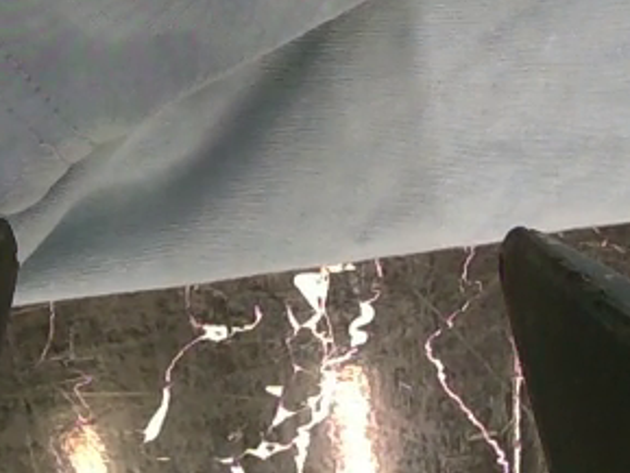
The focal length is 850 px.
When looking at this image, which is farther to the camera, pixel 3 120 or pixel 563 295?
pixel 3 120

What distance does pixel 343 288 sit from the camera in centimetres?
22.0

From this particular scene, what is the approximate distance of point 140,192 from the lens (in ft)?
0.583

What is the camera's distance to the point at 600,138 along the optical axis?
0.655ft

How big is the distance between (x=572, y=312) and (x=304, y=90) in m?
0.078

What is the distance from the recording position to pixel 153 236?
181 mm

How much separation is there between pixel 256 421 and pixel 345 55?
0.110m

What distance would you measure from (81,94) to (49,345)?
2.96 inches

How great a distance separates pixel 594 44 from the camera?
0.618ft

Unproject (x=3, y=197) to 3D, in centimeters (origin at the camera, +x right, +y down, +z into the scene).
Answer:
(-6.3, -0.8, 16.9)

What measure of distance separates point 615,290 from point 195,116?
0.092 meters

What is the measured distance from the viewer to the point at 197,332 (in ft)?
0.717

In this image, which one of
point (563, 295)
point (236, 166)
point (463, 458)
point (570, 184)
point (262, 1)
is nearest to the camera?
point (563, 295)

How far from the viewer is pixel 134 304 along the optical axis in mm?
211

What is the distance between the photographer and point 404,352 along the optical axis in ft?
0.769

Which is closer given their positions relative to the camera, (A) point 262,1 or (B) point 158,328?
(A) point 262,1

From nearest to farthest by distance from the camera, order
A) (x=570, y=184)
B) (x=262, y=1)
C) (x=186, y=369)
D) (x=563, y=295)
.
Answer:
(x=563, y=295) < (x=262, y=1) < (x=570, y=184) < (x=186, y=369)

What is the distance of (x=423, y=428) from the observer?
0.819 ft

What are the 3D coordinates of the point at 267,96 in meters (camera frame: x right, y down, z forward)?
(-0.010, -0.029, 0.174)

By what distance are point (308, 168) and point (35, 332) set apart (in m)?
0.082

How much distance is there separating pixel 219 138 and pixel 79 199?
1.28 inches

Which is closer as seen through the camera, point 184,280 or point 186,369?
point 184,280

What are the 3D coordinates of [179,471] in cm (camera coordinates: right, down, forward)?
(-3.8, 6.4, 24.1)
